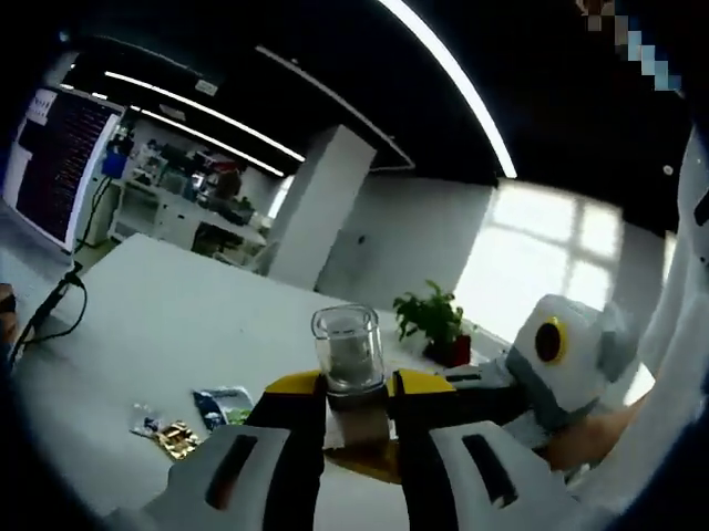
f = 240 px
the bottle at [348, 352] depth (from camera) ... 9 centimeters.
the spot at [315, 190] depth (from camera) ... 292 centimeters.
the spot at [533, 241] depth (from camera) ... 208 centimeters.
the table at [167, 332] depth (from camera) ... 36 centimeters.
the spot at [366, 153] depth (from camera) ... 316 centimeters.
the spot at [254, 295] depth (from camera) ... 85 centimeters.
